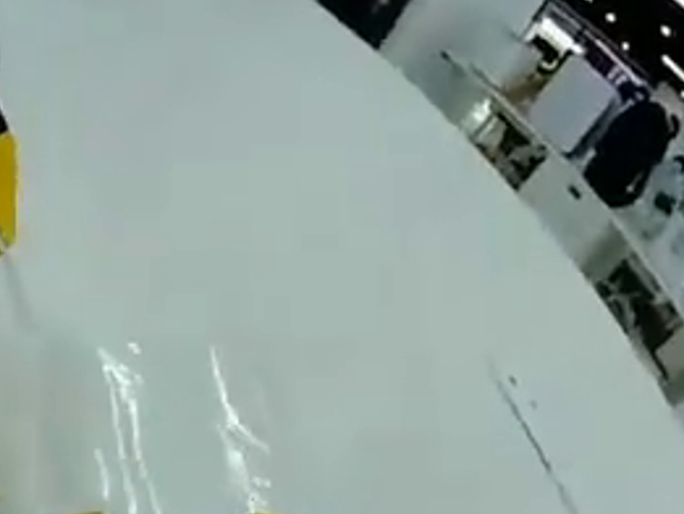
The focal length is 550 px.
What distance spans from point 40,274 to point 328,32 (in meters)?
1.071

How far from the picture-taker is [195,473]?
0.261 meters

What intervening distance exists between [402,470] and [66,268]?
255 millimetres

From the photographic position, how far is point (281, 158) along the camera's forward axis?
1.873 ft

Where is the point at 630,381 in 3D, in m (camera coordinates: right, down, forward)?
(0.501, 0.202, 0.830)

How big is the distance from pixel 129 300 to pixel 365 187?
0.386 metres

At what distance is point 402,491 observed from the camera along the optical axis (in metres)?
0.345

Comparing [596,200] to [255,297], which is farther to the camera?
[596,200]

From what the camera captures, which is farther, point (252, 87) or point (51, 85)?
point (252, 87)

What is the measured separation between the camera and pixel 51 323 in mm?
263

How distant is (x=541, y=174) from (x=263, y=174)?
191.1cm

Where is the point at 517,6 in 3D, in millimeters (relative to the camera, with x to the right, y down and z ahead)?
(952, -1196, 2483)

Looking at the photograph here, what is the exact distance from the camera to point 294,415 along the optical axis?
333 mm

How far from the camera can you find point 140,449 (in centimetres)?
24.9

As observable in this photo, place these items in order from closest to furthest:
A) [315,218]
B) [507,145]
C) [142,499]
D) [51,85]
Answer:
[142,499] < [51,85] < [315,218] < [507,145]

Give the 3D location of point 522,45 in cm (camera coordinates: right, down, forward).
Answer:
(84.4, -88.4, 222.7)

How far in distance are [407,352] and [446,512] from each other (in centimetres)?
14.3

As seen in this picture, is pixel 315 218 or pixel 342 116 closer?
pixel 315 218

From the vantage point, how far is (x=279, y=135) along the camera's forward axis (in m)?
0.609

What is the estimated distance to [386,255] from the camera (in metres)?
0.555

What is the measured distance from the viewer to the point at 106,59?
1.662ft

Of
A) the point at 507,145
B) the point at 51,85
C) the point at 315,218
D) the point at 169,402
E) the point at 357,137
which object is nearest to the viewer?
the point at 169,402

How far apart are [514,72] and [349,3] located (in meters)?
0.785
